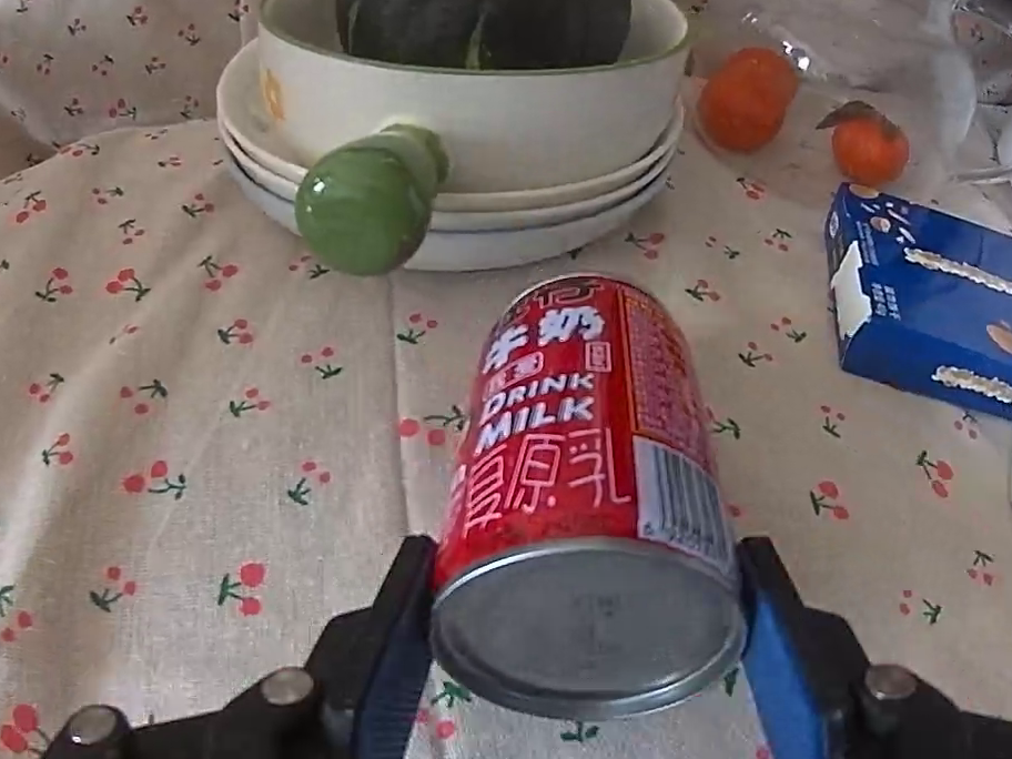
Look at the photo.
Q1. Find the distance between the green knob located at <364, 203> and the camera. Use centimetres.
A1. It's roughly 13.8cm from the lens.

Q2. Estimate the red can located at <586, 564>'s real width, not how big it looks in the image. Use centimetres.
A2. Maybe 4.4cm.

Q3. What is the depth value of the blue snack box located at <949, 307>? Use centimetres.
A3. Approximately 21.2cm.

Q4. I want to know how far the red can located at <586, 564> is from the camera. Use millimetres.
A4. Around 92mm.

